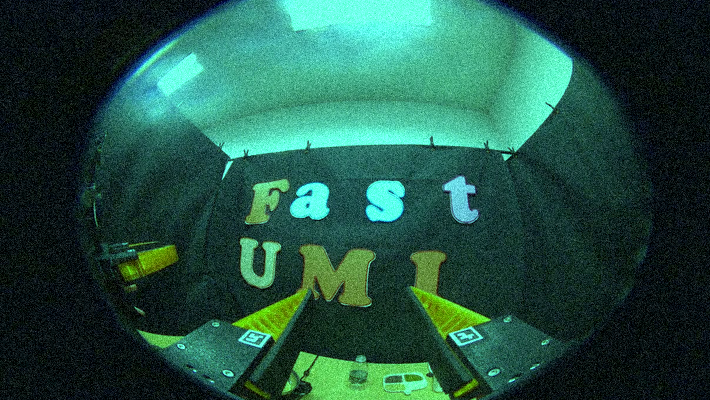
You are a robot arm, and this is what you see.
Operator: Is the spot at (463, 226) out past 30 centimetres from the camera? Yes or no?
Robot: Yes
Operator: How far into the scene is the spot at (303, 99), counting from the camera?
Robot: 236.6 centimetres
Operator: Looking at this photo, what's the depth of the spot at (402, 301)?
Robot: 74.4 centimetres
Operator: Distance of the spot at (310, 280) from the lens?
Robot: 78.6 centimetres
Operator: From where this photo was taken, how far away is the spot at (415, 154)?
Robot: 104.5 centimetres
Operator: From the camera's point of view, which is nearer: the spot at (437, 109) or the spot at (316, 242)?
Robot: The spot at (316, 242)
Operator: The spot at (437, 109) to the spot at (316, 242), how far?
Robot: 266.9 centimetres
